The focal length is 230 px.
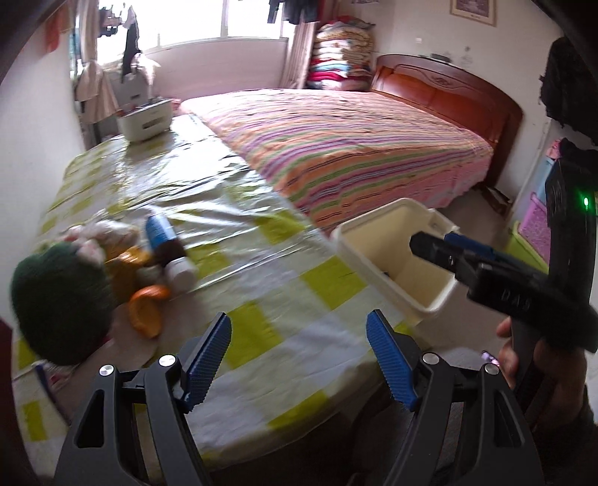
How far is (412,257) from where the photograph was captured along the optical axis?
1.350 ft

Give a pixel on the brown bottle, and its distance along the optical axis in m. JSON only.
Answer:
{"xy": [166, 248], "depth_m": 0.229}

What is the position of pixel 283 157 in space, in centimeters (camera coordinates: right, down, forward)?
(-3.6, -21.7, 48.5)

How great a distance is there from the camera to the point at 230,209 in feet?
1.114

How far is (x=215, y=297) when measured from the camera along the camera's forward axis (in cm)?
23.2

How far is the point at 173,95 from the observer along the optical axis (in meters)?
1.862

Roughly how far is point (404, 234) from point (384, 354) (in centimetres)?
36.9

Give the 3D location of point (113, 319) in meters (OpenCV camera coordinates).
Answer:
(-0.180, 0.064, 0.159)

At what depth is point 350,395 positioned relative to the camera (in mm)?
176

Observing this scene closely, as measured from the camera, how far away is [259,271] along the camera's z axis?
26.1 cm

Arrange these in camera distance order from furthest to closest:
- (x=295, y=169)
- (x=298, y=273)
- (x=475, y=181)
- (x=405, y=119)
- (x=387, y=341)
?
(x=475, y=181), (x=405, y=119), (x=295, y=169), (x=298, y=273), (x=387, y=341)

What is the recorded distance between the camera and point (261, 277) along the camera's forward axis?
0.837ft

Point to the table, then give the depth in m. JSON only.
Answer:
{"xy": [283, 261], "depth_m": 0.275}

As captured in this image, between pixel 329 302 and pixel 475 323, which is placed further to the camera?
pixel 475 323

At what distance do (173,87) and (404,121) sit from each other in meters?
2.434

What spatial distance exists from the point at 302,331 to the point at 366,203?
52.9 cm

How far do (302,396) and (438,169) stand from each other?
1.015m

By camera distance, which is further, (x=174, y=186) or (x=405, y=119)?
(x=405, y=119)

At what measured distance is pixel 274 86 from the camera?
244.2 cm
